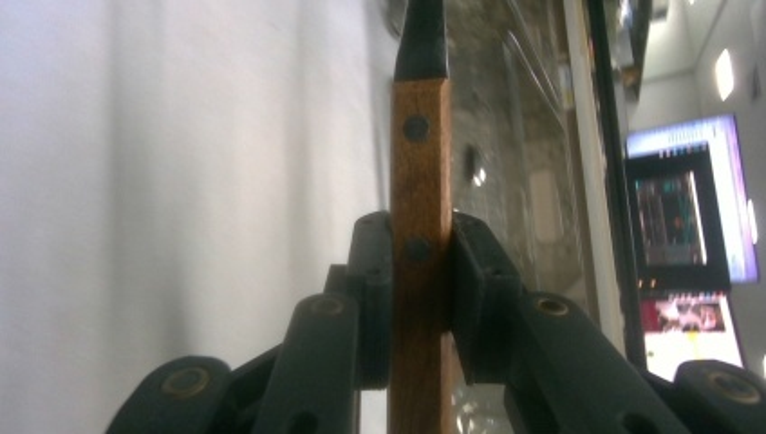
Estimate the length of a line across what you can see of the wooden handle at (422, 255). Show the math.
Actual size ≈ 1.2 cm
Opposite edges: (394, 255), (447, 255)
Size in pixels = 447 − 394 = 53 px
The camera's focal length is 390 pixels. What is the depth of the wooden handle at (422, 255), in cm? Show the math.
Depth = focal length × actual size ÷ size in pixels = 390 × 1.2 ÷ 53 = 8.8 cm
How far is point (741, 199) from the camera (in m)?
2.948
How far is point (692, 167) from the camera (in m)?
1.467
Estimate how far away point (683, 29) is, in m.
3.246
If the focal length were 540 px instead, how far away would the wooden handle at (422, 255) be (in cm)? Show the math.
Depth = focal length × actual size ÷ size in pixels = 540 × 1.2 ÷ 53 = 12.2 cm
